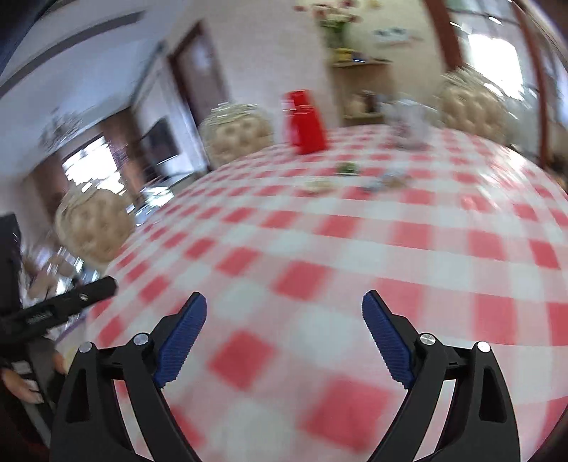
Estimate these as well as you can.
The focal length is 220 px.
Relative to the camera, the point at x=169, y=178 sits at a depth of 3.60 metres.
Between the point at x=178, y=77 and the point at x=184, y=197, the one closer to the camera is the point at x=184, y=197.
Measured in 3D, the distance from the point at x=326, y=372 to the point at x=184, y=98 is 3.03 metres.
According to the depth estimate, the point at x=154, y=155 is 3.69 metres from the camera.
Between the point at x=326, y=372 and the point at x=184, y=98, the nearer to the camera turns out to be the point at x=326, y=372.
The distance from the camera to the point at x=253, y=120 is 1.38 metres.
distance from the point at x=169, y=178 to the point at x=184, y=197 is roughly 3.50 metres
